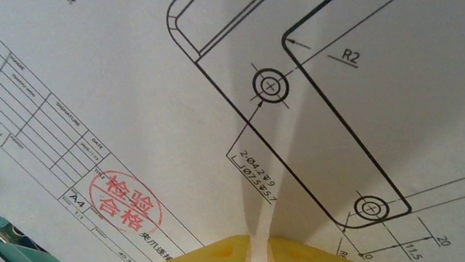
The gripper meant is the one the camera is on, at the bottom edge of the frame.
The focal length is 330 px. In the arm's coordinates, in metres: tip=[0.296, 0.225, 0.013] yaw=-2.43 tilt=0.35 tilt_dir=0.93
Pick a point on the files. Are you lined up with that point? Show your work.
Files: pixel (160, 60)
Going straight down, the gripper lands at: (262, 250)
Error right in the image ≈ -0.021 m
Error up in the image ≈ 0.055 m
Image right, in the arm's axes = (cos(yaw), sin(yaw)) = (cos(-2.43), sin(-2.43)) = (-0.757, -0.653)
Image up, in the arm's axes = (-sin(yaw), cos(yaw)) = (0.653, -0.757)
Move = error right * image right + error up * image up = -0.021 * (-0.757, -0.653) + 0.055 * (0.653, -0.757) = (0.052, -0.028) m
New position = tip + move = (0.296, 0.225) + (0.052, -0.028) = (0.348, 0.197) m
Distance to move = sqrt(0.052^2 + (-0.028)^2) = 0.059 m
Lined up (within 0.02 m)? 0.059 >= 0.02, so no
